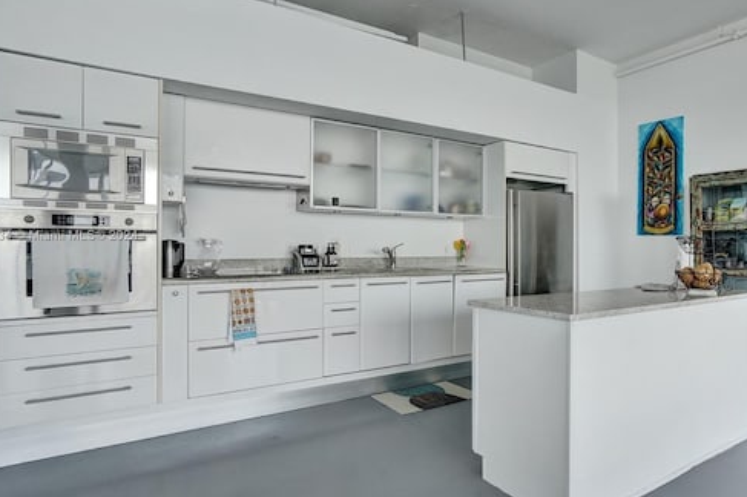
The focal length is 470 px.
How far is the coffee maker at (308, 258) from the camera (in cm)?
376.0
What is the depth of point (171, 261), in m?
3.079
